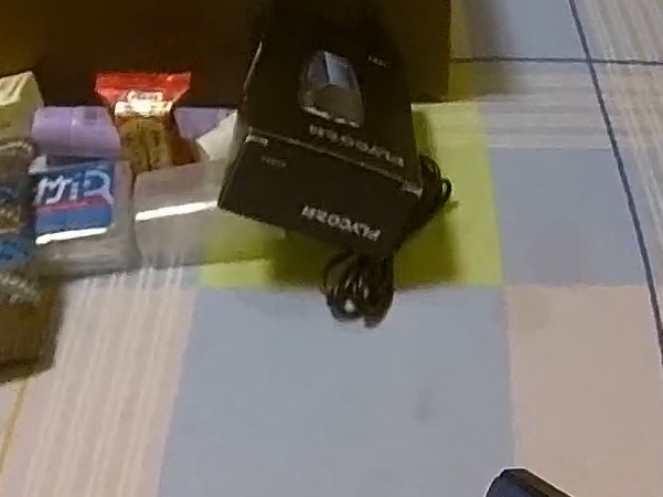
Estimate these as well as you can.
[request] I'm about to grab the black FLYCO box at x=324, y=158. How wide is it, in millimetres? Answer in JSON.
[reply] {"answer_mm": 82}
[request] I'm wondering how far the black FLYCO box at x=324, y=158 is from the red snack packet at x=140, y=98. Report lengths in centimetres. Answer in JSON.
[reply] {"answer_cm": 12.8}
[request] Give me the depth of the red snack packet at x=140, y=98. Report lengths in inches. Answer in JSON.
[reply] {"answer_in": 16.6}
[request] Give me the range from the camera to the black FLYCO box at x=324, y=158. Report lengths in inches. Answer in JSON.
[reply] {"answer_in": 13.2}
